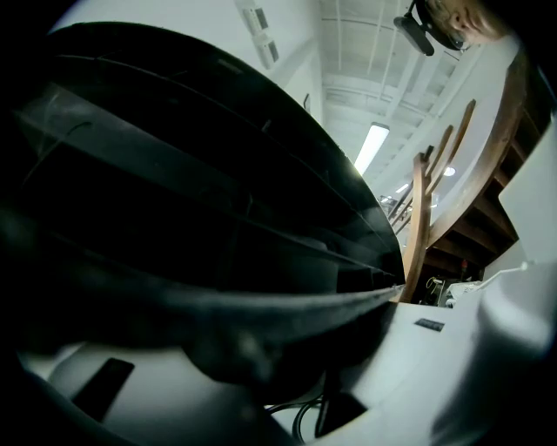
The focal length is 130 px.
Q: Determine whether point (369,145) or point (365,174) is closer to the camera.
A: point (369,145)
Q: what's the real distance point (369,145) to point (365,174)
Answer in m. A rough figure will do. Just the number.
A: 0.7
